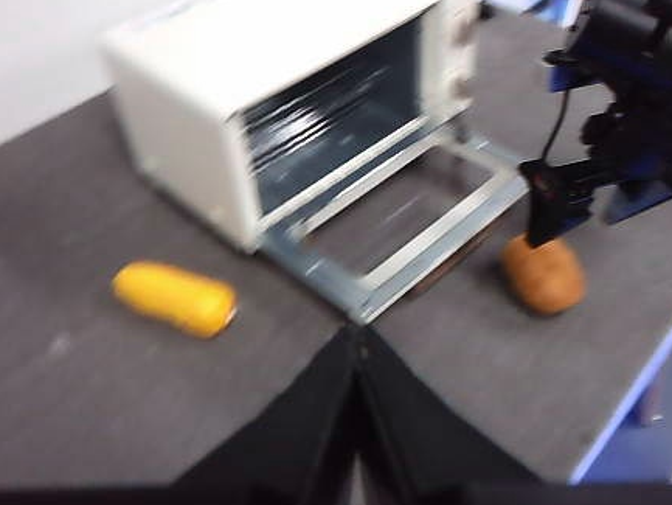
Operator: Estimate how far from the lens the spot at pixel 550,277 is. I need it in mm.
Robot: 640mm.
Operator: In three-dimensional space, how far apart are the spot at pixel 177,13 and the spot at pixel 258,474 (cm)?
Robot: 68.1cm.
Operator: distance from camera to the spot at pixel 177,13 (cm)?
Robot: 69.3cm.
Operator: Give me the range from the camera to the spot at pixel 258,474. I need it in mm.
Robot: 82mm.
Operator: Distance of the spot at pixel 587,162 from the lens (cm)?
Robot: 57.8cm.
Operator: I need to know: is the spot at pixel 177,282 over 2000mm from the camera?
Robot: No.
